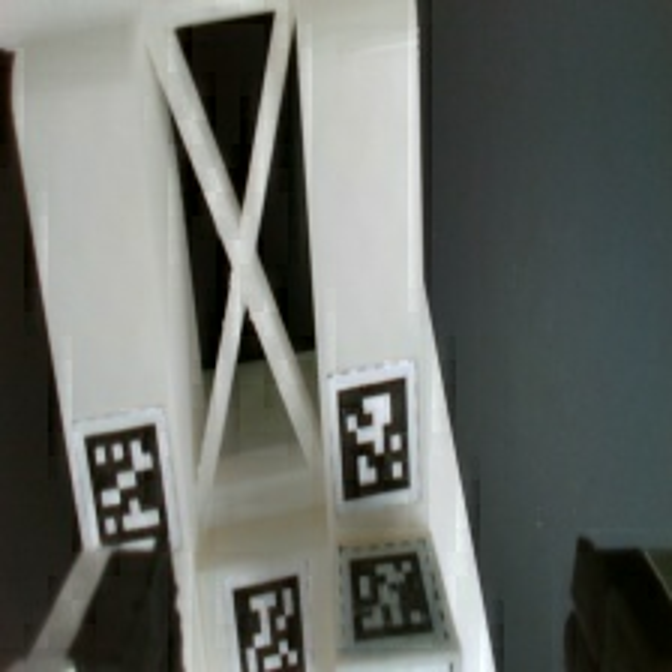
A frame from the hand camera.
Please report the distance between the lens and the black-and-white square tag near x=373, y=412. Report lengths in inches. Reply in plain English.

Maybe 5.3 inches.

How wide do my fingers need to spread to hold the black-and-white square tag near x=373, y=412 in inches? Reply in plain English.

Close to 0.9 inches.

